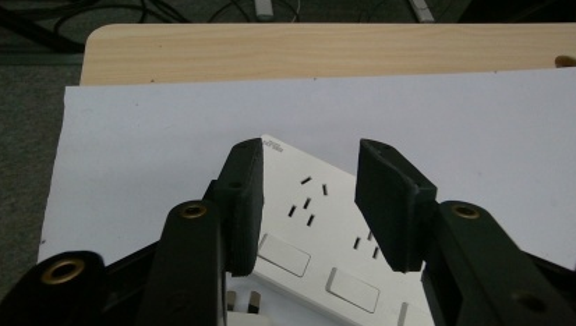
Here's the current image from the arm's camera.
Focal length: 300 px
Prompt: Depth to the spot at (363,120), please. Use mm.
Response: It's roughly 257 mm from the lens.

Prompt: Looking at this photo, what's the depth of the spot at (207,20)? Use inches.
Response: 45.1 in, roughly.

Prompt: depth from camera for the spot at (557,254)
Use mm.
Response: Roughly 223 mm from the viewpoint.

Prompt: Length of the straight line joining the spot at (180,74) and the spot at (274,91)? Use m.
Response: Looks like 0.091 m.

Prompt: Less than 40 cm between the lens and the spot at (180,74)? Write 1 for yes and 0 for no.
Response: 1

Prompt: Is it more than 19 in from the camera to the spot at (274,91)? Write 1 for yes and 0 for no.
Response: 0

